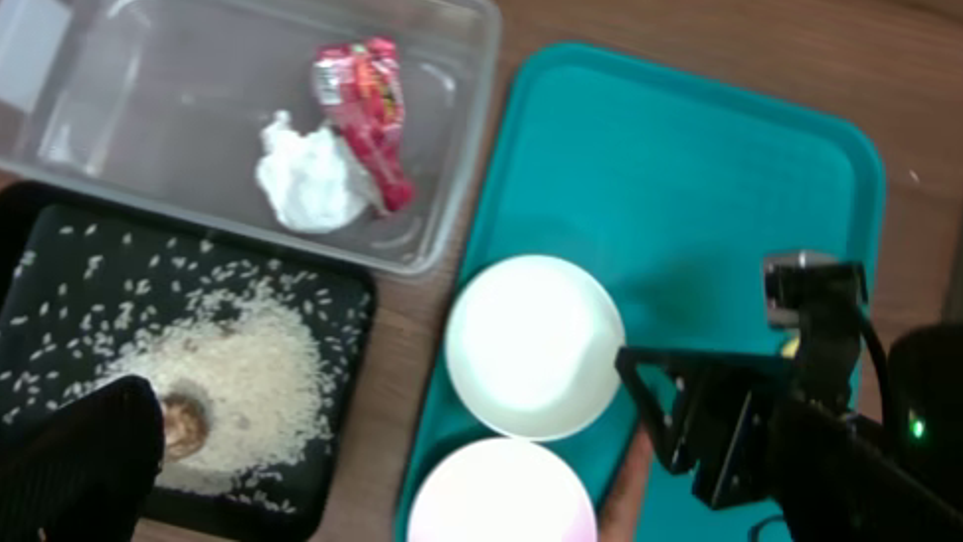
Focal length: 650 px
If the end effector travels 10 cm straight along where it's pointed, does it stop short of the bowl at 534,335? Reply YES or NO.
YES.
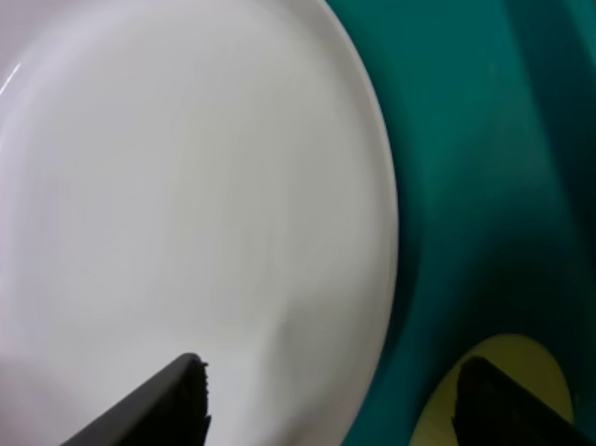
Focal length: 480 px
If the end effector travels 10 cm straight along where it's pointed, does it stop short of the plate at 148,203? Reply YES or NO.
NO.
